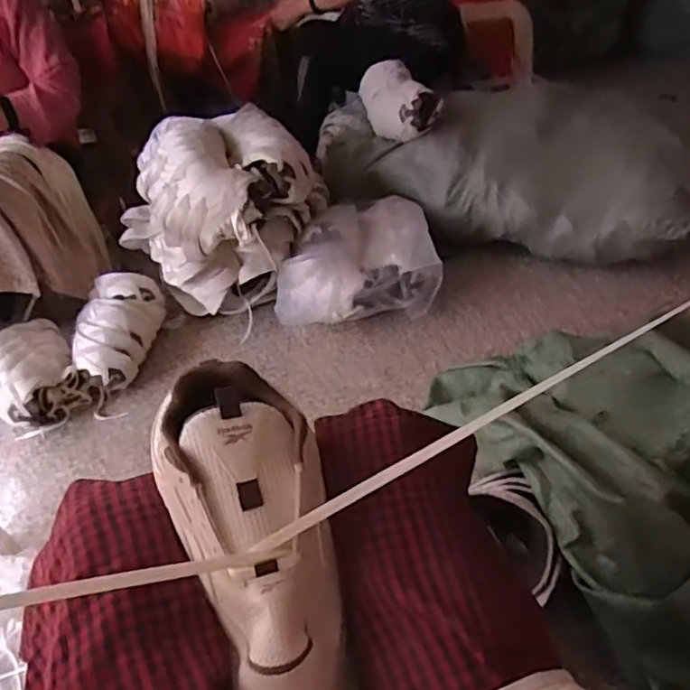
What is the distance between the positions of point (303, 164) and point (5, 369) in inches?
28.03

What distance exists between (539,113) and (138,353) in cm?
103.1

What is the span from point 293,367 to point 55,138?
72.6 centimetres

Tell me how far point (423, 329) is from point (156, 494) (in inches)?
35.14

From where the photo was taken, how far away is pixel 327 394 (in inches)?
45.38

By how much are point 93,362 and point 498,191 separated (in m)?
0.936

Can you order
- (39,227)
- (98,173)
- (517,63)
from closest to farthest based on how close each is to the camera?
(39,227) → (98,173) → (517,63)

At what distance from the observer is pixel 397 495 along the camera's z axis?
44.5cm

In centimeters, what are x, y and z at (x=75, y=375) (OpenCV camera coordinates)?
(-53.1, 6.0, 117.5)

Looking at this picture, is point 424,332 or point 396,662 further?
point 424,332

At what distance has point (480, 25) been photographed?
2008 mm

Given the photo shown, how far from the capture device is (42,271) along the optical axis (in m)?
1.286

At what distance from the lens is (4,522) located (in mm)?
1002

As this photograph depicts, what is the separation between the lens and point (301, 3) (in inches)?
66.78

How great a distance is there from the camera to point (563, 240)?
131.7 cm

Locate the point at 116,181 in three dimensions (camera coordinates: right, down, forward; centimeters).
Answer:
(-64.0, -46.0, 167.6)

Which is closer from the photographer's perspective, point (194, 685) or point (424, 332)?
point (194, 685)

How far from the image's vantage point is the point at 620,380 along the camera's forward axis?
88.3cm

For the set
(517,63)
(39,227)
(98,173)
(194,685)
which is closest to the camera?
(194,685)

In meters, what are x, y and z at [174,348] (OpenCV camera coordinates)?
(-0.376, 0.007, 1.318)

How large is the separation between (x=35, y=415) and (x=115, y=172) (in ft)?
2.737

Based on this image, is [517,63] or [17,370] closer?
[17,370]

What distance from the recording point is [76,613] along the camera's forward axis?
1.293 ft
